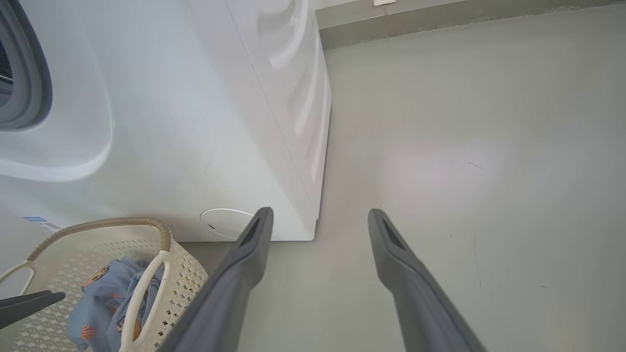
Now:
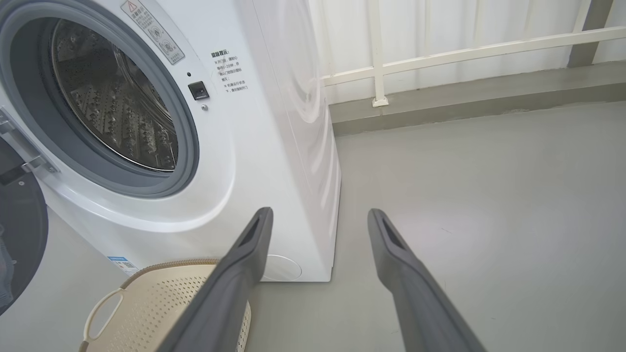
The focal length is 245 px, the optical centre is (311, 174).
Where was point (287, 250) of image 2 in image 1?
[241, 202]
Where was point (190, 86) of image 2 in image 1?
out of view
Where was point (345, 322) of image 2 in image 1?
[333, 295]
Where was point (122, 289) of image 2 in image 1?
[30, 262]
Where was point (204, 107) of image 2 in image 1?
out of view
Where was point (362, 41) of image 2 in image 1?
out of view
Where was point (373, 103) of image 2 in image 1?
[375, 2]
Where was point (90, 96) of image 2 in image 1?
out of view
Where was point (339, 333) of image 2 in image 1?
[325, 310]
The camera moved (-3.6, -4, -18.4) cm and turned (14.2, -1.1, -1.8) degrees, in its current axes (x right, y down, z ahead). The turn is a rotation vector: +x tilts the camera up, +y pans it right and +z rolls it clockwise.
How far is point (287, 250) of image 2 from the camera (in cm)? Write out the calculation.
Same point in image 1: (241, 202)
Lens distortion: small
Corrected for the turn = (241, 202) rotated by (-14.2, 1.1, 1.8) degrees = (240, 264)
Disparity in x = 240 - 287 = -47 px
Pixels from centre = 240 - 311 = -71 px
Depth = (focal length · move right - pixels from centre · move ahead) / disparity = (245 · (-3.6) - (-71) · (-18.4)) / (-47) = (-882 - 1306.4) / (-47) = -2188.4 / (-47) = 46.6 cm
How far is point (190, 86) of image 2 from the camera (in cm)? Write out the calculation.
Same point in image 1: out of view, so can't triangulate
Depth by eye ≈ 31.5 cm
